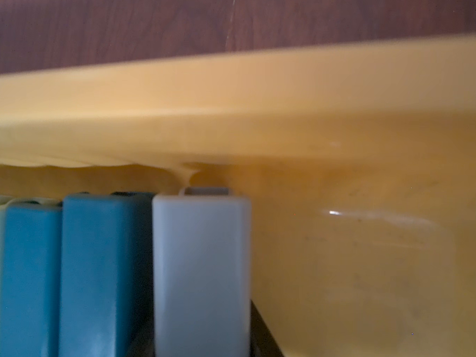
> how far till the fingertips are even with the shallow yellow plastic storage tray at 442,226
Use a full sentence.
The gripper's remaining advance to be level with the shallow yellow plastic storage tray at 442,226 is 6 mm.
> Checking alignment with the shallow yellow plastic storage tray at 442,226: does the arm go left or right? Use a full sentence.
Aligning the TCP with the shallow yellow plastic storage tray at 442,226 requires a shift to the right.
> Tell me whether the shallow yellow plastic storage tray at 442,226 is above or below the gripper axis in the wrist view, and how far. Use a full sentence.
The gripper-frame vertical offset from the gripper line to the shallow yellow plastic storage tray at 442,226 comes out to 37 mm up.
